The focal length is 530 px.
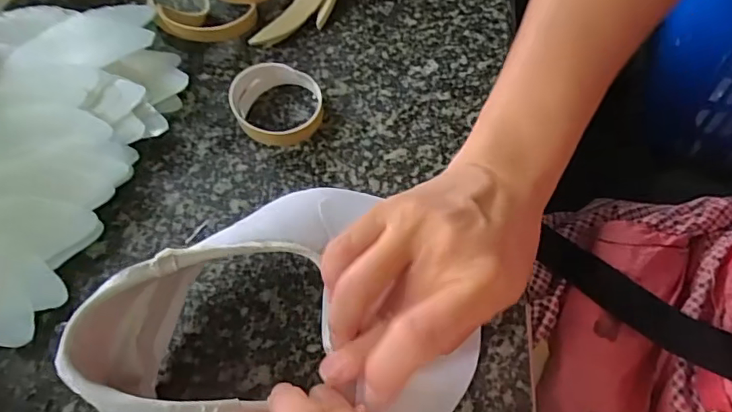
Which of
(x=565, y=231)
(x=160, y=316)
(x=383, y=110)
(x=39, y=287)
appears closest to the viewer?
(x=160, y=316)

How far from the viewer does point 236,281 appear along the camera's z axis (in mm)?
282

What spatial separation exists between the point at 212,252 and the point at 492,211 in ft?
0.402

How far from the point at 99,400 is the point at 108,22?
25.4 cm

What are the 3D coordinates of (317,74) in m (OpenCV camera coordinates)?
(-0.032, -0.088, 0.356)

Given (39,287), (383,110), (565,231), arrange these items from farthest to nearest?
(565,231) → (383,110) → (39,287)

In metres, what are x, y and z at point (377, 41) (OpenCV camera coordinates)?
(0.008, -0.113, 0.366)

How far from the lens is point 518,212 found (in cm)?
23.7

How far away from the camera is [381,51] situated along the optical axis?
361 mm

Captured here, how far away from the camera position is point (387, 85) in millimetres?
345

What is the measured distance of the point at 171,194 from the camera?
0.315 meters

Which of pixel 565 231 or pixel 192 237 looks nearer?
pixel 192 237

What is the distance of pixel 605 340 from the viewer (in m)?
0.310

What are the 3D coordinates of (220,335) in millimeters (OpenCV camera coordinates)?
(-73, 65, 267)

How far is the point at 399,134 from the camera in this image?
1.062 feet

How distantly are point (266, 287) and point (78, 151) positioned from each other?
13.9 centimetres

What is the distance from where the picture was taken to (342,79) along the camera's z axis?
35.2 cm

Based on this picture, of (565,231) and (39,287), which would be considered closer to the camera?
(39,287)

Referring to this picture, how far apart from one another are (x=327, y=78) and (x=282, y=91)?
30 millimetres

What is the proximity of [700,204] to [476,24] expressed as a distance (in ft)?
0.666

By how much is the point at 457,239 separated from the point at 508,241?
0.028 meters

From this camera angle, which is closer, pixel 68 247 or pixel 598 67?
pixel 598 67

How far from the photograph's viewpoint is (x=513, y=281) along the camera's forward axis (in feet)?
0.707
